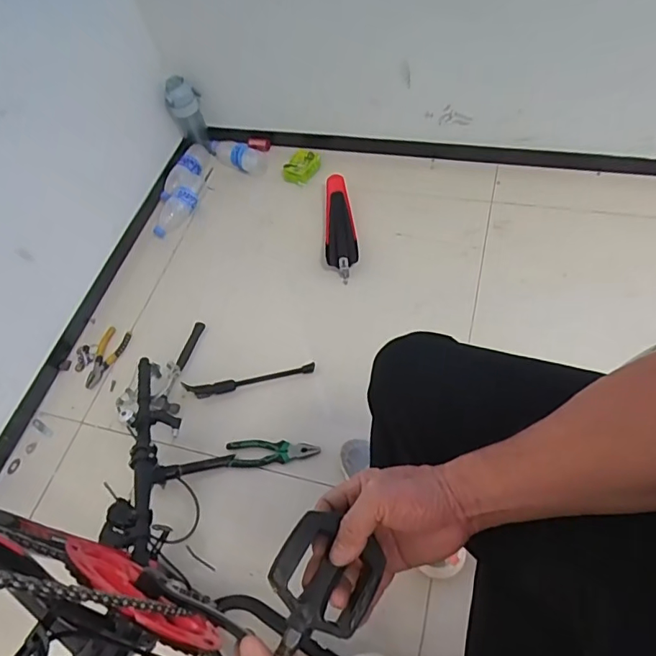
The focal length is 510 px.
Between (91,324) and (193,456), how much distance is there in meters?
0.445

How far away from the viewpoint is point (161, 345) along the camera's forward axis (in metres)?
1.148

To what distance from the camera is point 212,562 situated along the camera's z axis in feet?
3.083

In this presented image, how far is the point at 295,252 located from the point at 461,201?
45.3 cm

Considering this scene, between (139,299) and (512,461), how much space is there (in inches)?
41.80

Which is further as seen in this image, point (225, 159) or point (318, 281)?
point (225, 159)

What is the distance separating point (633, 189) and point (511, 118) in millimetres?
344

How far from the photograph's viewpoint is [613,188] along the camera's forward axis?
1228 mm

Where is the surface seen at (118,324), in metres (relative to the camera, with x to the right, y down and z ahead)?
(-0.502, -0.009, 1.211)

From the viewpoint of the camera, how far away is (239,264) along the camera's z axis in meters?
1.260

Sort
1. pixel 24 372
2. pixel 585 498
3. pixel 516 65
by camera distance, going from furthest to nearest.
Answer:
1. pixel 24 372
2. pixel 516 65
3. pixel 585 498

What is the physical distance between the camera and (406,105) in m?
1.191

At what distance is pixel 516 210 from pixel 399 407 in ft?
3.013

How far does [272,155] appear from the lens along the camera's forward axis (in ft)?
4.629

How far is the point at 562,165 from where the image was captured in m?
1.262

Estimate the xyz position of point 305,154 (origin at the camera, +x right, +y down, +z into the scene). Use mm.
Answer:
(-62, -474, 1380)

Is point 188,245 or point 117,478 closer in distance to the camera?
point 117,478

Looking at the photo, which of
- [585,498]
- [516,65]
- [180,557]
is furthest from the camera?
[180,557]

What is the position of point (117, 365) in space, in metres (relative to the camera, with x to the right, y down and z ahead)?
(-0.480, 0.085, 1.154)

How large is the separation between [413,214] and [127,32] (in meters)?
0.771

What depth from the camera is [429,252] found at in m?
1.219

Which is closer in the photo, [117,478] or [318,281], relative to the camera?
[117,478]

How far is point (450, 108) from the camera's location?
3.959 ft
